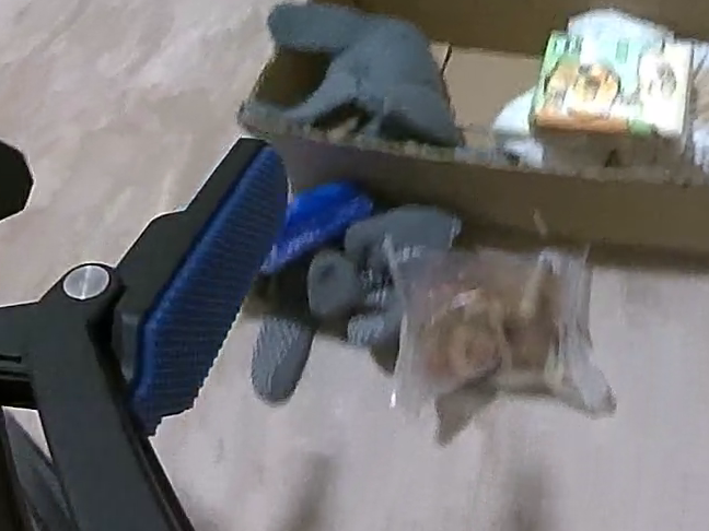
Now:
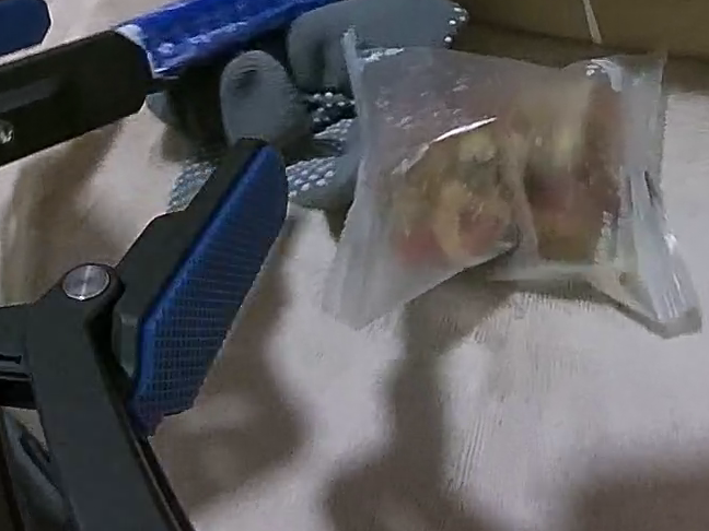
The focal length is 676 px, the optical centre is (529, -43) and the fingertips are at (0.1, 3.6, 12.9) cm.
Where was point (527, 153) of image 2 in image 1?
[503, 310]
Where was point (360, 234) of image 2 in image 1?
[405, 362]
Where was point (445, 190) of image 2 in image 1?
[455, 333]
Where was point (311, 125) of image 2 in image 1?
[363, 291]
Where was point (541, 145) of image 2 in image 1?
[511, 306]
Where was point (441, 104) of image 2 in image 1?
[451, 285]
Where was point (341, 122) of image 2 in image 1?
[382, 289]
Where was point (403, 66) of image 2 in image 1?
[426, 263]
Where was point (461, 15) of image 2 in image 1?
[458, 225]
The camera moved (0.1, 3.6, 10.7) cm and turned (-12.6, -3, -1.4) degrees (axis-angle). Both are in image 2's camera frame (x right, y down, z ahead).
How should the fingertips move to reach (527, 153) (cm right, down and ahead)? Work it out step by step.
Match in image 1: (503, 310)
Lens distortion: too large to triangulate
Depth by eye ≈ 14.4 cm
Right of the camera = (x - centre x) × depth / focal length = (527 - 529) × 14.4 / 676 = 0.0 cm
Down from the camera = (y - centre y) × depth / focal length = (153 - (-43)) × 14.4 / 676 = 4.2 cm
From the fingertips = (right, down, depth) - fingertips = (0.0, 4.2, 14.4) - (0.1, 3.6, 12.9) = (-0.1, 0.6, 1.5) cm
Is that point where the fingertips would close? maybe
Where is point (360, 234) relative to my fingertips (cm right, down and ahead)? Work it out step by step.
Match in image 1: (405, 362)
Lens distortion: too large to triangulate
Depth by eye ≈ 13.2 cm
Right of the camera ≈ -3.6 cm
Down from the camera ≈ 5.9 cm
From the fingertips = (right, down, depth) - fingertips = (-3.6, 5.9, 13.2) - (0.1, 3.6, 12.9) = (-3.7, 2.3, 0.3) cm
Is that point where the fingertips would close? no
